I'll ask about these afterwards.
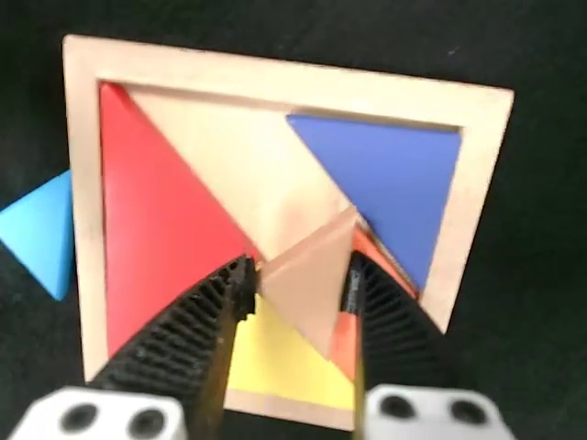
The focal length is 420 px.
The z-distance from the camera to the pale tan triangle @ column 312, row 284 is 0.119 m.
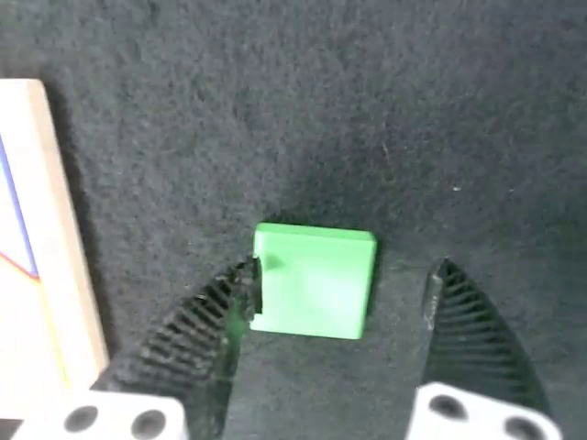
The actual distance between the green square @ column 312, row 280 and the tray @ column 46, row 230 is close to 0.085 m.
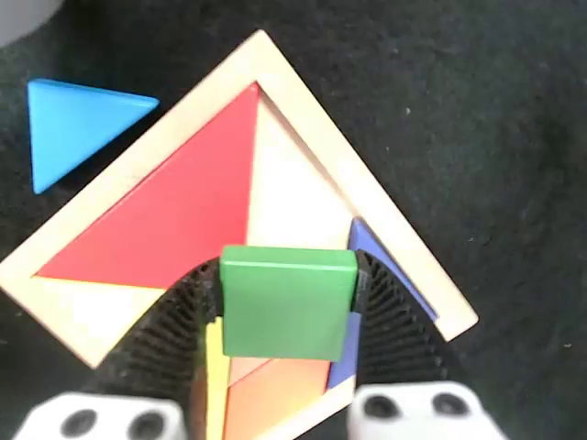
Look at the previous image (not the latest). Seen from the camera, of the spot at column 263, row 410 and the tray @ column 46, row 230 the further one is the spot at column 263, row 410.
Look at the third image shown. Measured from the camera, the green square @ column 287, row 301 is 0.123 m away.
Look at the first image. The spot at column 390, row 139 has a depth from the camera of 0.114 m.
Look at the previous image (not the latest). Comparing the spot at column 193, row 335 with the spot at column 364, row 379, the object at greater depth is the spot at column 364, row 379.
